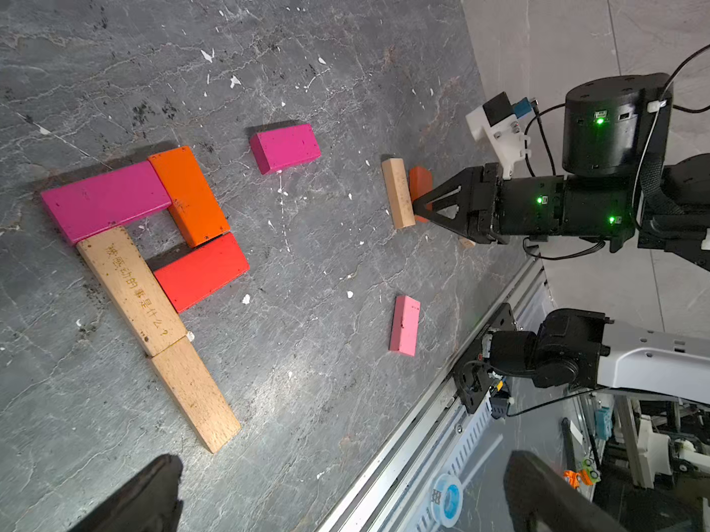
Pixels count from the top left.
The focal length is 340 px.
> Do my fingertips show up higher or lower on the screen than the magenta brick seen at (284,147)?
Lower
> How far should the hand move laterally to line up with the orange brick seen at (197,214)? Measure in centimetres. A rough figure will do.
10 cm to the left
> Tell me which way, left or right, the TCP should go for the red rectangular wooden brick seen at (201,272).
Left
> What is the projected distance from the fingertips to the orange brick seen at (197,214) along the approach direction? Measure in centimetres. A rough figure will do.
Around 16 cm
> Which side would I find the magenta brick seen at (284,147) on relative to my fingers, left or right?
Left
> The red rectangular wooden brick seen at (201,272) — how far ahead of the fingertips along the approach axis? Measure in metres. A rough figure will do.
Around 0.14 m
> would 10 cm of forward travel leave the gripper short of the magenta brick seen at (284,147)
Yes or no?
Yes
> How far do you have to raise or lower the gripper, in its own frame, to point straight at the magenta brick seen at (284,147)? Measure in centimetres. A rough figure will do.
6 cm up
